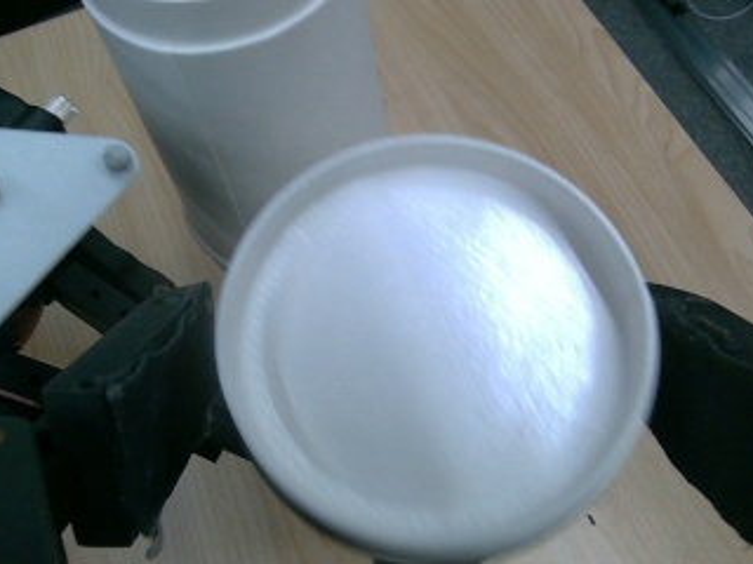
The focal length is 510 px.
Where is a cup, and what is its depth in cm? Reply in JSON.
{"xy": [438, 337], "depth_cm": 9.3}
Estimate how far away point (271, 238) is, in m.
0.084
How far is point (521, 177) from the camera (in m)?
0.101
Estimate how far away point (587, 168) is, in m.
0.363
